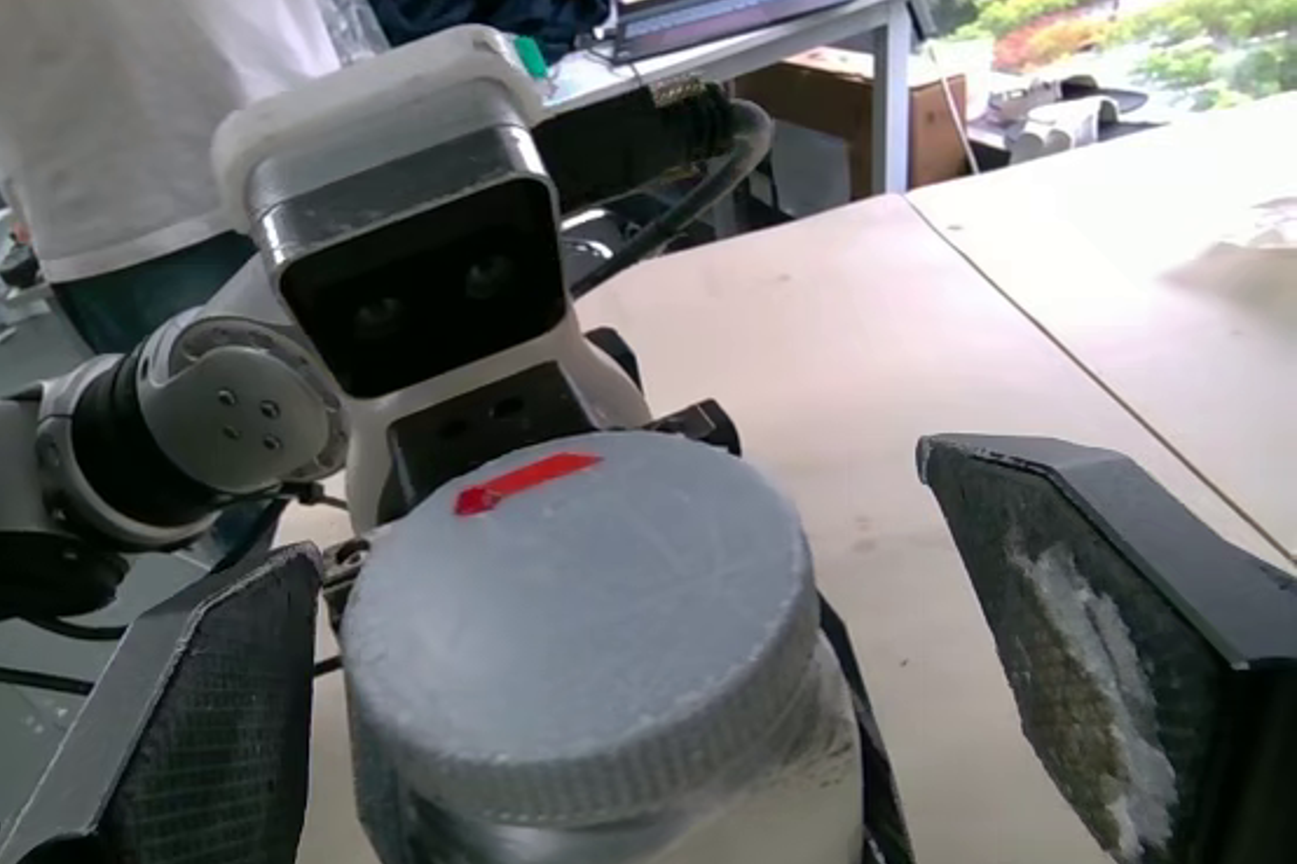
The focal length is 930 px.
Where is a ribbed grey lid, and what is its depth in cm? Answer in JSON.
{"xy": [572, 654], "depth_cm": 8.0}
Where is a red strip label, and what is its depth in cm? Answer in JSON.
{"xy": [478, 497], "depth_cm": 10.3}
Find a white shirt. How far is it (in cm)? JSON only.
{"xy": [108, 40], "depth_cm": 89.5}
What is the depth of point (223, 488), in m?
0.270
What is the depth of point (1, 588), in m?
0.292
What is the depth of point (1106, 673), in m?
0.069
